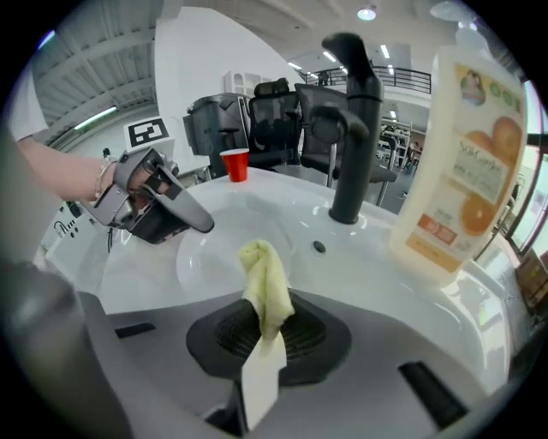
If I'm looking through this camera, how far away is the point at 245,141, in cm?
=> 115.1cm
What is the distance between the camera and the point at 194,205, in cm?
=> 14.5cm
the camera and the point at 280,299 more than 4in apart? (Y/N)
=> N
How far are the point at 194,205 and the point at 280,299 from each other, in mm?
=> 143mm
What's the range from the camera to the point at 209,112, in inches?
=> 35.3in
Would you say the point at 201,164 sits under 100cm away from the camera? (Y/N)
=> Y
